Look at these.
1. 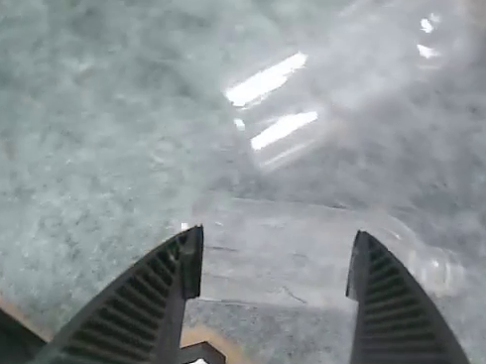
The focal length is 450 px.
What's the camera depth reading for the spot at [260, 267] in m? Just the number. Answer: 0.207
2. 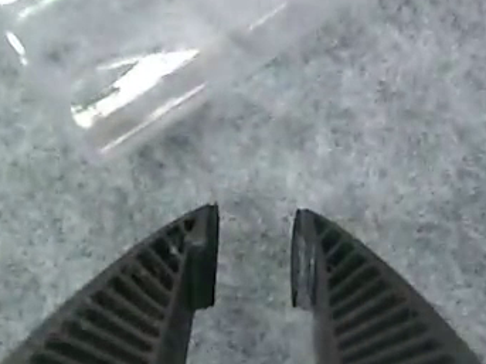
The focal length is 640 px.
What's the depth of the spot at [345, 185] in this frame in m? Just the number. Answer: 0.144
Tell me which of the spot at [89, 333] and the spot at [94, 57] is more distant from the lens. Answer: spot at [94, 57]
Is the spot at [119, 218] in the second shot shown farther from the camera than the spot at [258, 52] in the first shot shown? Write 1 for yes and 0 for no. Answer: 0
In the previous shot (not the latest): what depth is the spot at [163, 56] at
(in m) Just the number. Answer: 0.187
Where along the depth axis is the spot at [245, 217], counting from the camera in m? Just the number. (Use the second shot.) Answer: 0.144
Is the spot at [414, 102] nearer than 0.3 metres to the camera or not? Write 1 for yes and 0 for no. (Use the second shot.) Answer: 1
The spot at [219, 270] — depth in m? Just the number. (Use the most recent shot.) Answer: 0.143
